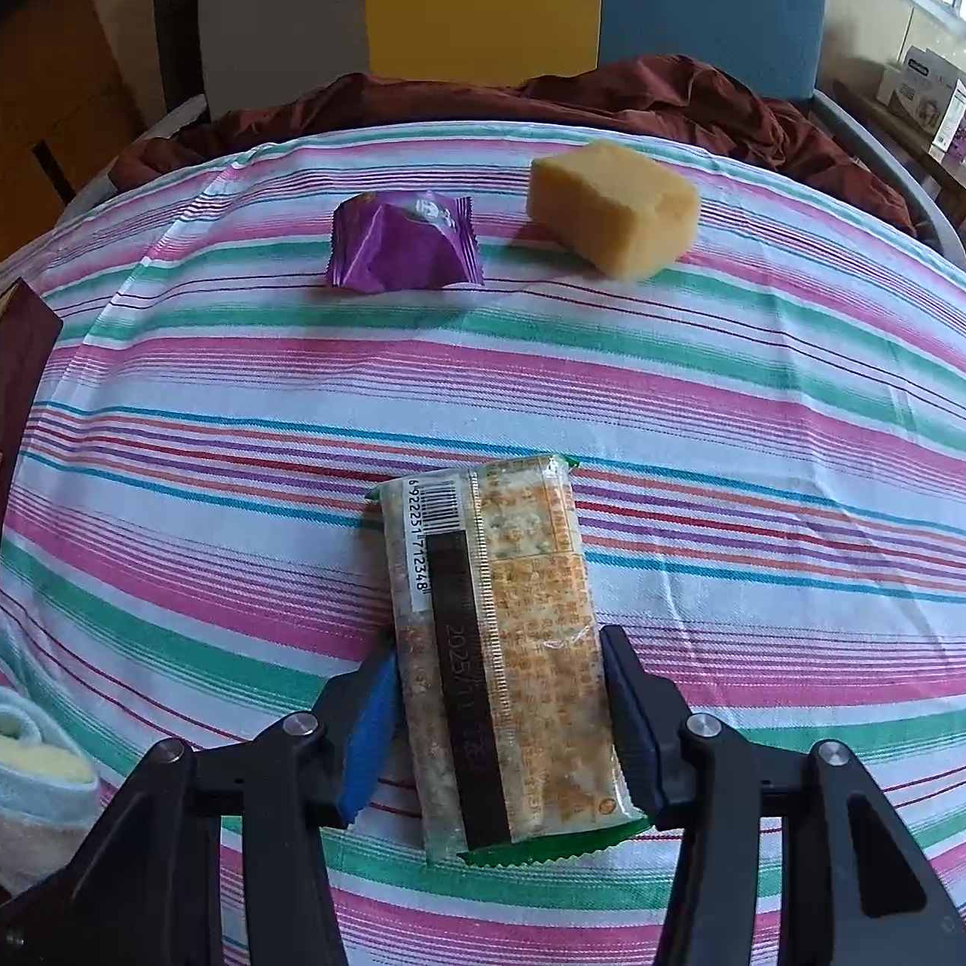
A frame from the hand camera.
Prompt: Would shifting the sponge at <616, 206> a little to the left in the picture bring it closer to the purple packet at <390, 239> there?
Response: yes

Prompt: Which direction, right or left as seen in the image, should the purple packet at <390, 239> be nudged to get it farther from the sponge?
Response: left

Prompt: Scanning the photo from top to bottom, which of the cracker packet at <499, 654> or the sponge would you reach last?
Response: the cracker packet

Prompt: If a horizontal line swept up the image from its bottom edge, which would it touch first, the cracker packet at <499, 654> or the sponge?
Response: the cracker packet

